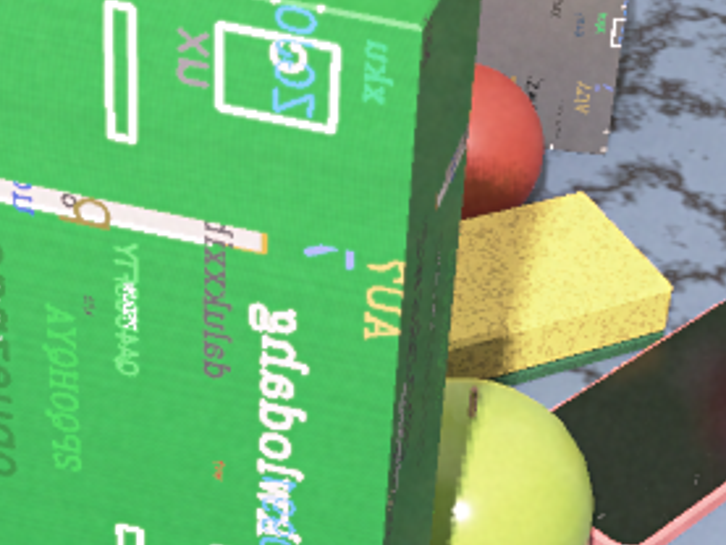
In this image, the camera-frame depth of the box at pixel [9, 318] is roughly 467 millimeters.
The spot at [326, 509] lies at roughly 474 millimeters from the camera.
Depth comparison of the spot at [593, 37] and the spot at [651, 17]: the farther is the spot at [651, 17].
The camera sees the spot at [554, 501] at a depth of 635 millimeters.
